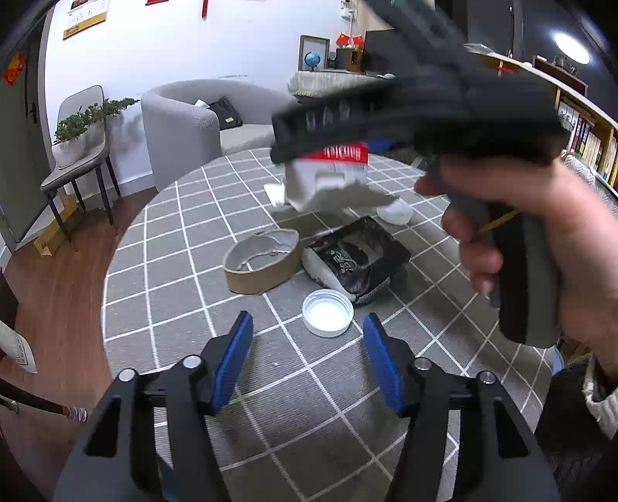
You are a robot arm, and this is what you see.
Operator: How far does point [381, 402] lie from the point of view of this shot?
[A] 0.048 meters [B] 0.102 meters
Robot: B
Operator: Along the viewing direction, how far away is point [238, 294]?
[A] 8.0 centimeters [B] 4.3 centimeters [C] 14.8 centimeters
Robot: C
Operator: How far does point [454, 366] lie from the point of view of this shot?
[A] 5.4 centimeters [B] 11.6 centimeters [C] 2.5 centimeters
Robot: B
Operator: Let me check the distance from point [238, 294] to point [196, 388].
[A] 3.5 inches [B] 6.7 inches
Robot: A
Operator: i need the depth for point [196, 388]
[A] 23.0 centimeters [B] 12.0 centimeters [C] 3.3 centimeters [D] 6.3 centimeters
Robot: D
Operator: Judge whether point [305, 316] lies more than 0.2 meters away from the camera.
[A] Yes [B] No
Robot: B
